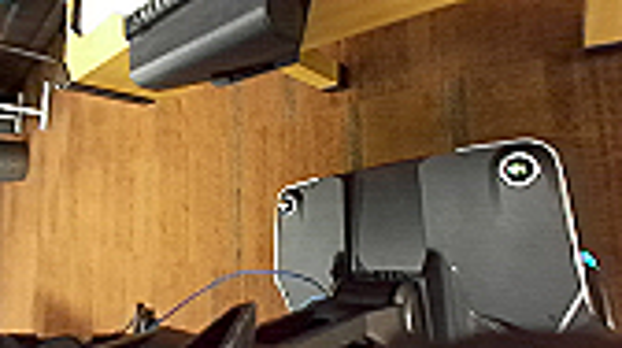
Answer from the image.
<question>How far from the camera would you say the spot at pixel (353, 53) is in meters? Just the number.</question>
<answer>1.12</answer>
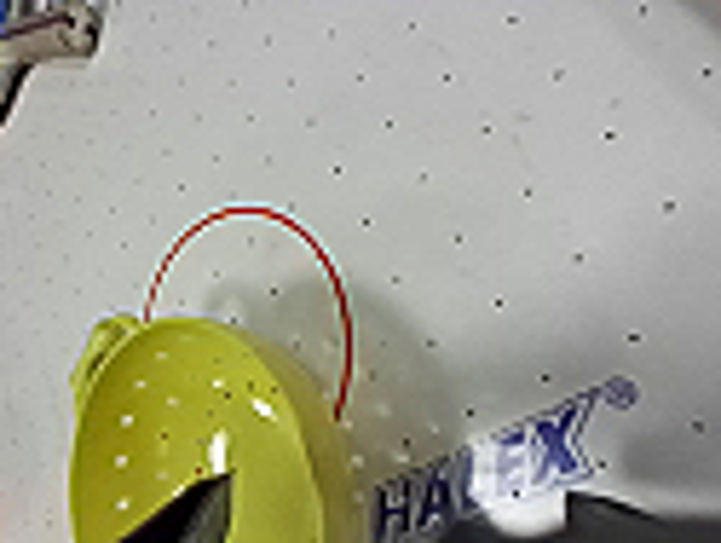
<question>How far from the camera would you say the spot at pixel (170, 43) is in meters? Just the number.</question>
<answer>0.27</answer>
